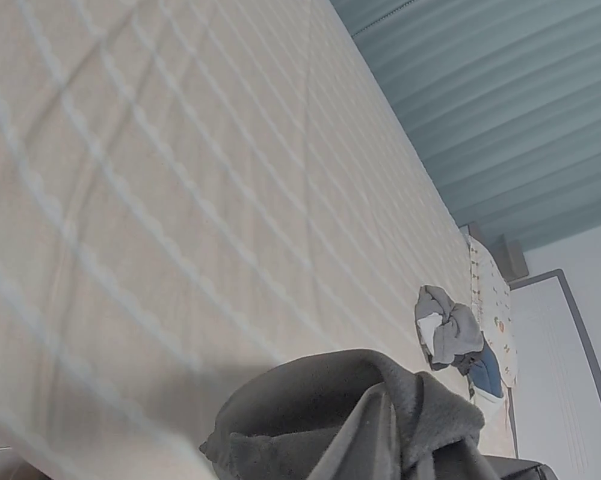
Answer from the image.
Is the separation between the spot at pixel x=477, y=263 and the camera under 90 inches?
Yes

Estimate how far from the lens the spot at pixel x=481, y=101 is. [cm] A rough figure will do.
132

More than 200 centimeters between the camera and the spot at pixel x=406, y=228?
No

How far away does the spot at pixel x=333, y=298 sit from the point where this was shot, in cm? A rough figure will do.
52

